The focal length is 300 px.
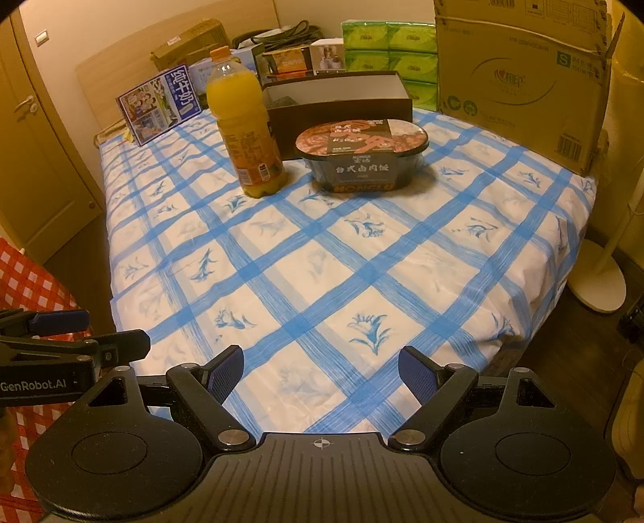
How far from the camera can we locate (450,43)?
1.611 feet

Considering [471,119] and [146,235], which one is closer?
[146,235]

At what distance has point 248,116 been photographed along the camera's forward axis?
1.357 ft

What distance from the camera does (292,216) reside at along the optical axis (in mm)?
472

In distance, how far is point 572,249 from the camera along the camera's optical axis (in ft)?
1.28

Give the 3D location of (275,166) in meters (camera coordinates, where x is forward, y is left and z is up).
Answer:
(0.503, 0.080, 0.196)

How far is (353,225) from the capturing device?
1.430 feet

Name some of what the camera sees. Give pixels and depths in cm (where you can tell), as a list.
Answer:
- dark open box [342,100]
- blue-checked bed sheet [322,261]: 40.2 cm
- orange juice bottle [245,120]: 41.7 cm
- sealed food bowl [360,155]: 41.1 cm
- large cardboard carton [519,80]: 42.1 cm

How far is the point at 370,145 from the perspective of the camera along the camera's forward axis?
1.367 ft

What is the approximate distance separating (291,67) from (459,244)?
2.831ft

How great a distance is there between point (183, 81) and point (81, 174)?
1.12m

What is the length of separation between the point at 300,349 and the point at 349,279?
0.361 feet

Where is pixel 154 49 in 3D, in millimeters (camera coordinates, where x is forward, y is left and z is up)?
(1118, 923, 1270)

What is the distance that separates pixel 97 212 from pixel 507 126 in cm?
218.7

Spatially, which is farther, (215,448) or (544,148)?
(544,148)

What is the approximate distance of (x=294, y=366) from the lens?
31.4 centimetres

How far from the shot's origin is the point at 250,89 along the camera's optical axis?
391mm

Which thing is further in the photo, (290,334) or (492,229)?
(492,229)
